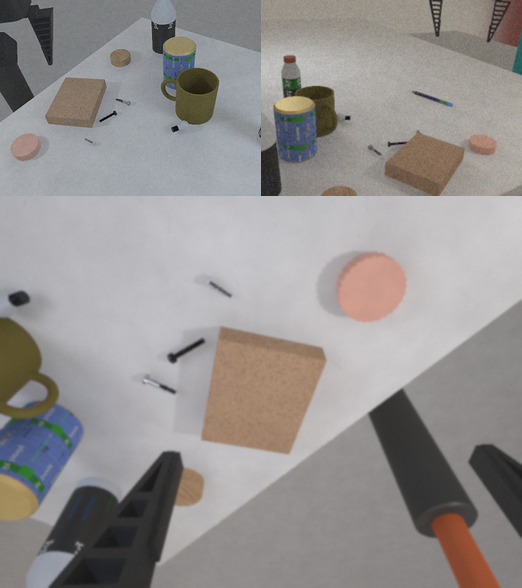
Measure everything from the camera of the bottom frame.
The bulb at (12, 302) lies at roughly 29.4 cm from the camera.
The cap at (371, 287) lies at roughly 28.6 cm from the camera.
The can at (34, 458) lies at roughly 32.3 cm from the camera.
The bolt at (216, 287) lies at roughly 29.7 cm from the camera.
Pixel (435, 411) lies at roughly 147.0 cm from the camera.
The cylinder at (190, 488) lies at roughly 43.6 cm from the camera.
